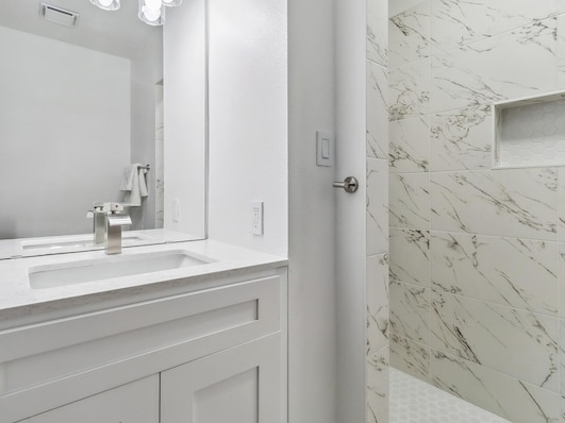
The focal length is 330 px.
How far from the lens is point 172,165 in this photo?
5.01 ft

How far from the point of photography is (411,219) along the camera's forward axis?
1951mm

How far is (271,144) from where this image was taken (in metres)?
1.12

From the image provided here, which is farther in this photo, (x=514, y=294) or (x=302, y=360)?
(x=514, y=294)

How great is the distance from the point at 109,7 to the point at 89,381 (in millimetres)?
1325

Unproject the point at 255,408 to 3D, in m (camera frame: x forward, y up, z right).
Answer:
(0.98, -0.58, -0.07)

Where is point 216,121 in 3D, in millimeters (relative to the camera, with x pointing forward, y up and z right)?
(1448, 391, -282)

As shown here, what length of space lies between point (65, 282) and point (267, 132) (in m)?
0.79

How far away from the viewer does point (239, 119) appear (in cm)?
129

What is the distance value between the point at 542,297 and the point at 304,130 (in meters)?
1.35

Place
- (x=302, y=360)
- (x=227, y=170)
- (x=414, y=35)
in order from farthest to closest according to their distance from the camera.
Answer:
(x=414, y=35), (x=227, y=170), (x=302, y=360)

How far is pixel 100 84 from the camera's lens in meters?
1.31

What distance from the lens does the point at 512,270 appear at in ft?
5.01

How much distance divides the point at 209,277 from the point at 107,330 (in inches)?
9.7

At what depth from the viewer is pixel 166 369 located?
822 millimetres

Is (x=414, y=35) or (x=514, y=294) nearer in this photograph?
(x=514, y=294)

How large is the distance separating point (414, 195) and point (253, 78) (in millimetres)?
1213

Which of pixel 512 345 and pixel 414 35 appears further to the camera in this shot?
pixel 414 35

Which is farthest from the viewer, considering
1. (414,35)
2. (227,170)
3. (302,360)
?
(414,35)

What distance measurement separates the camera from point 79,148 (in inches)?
50.1

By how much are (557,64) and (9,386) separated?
2100 millimetres

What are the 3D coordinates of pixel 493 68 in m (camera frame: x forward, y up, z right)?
(1.56, 0.71, 1.05)

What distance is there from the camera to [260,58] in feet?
3.83
